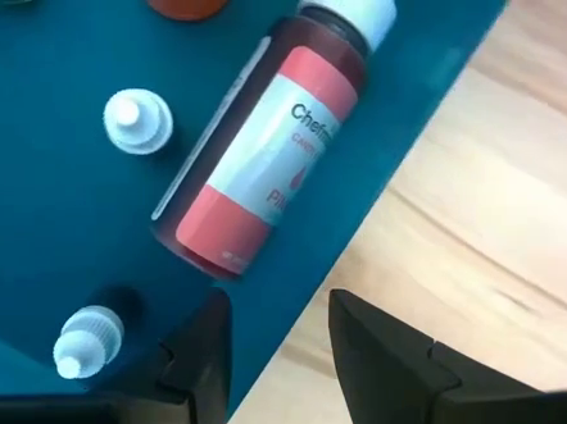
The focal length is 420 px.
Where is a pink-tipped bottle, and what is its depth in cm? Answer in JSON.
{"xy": [293, 96], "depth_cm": 11.4}
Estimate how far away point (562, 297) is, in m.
0.169
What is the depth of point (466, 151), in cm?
15.8
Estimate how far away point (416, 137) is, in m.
0.153
